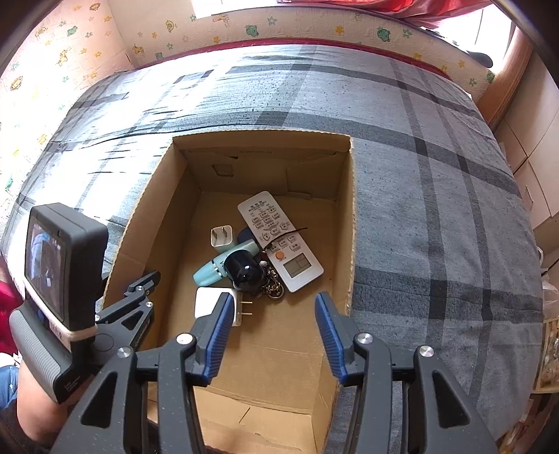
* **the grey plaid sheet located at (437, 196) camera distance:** 28 cm
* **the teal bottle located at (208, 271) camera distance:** 24 cm
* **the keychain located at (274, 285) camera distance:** 25 cm
